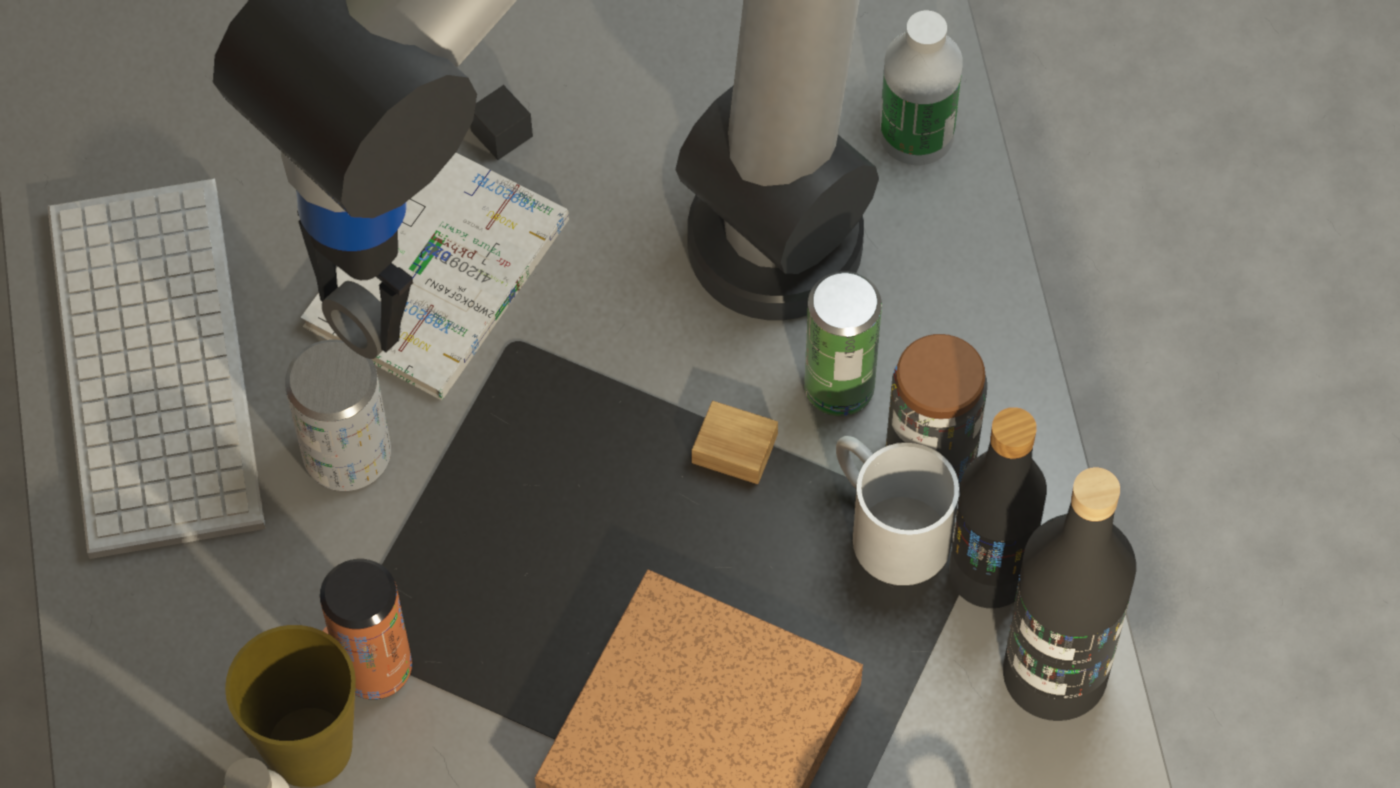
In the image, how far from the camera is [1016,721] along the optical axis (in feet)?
7.869

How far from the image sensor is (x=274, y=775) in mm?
2265

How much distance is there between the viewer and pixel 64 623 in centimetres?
243.9

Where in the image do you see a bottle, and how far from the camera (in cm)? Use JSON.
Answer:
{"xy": [1070, 604], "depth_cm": 222.9}

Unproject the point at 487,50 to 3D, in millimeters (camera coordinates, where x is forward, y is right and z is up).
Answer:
(2667, -169, 273)

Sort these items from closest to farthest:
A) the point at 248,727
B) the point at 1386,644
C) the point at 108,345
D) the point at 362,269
the point at 362,269 < the point at 248,727 < the point at 108,345 < the point at 1386,644

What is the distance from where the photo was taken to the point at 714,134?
2454 mm

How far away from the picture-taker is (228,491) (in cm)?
247.0

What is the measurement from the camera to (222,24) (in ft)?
8.794

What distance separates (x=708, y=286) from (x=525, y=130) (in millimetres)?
199

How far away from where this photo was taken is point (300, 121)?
6.132 ft

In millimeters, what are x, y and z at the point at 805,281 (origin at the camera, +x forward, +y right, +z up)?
(2527, 80, 85)

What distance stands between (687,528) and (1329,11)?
1260 mm

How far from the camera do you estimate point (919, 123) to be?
2.561m

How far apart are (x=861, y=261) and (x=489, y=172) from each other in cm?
29.6

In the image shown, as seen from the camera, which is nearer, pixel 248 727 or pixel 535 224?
pixel 248 727

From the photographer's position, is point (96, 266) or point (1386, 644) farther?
point (1386, 644)

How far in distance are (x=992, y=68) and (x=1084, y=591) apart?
1267 mm
